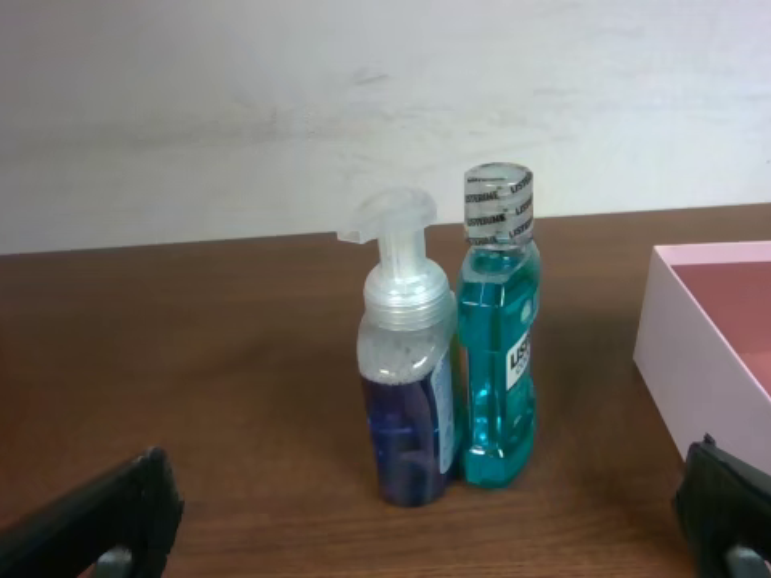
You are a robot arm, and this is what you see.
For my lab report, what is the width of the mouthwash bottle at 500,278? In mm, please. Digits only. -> 35
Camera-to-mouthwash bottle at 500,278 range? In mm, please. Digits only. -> 243
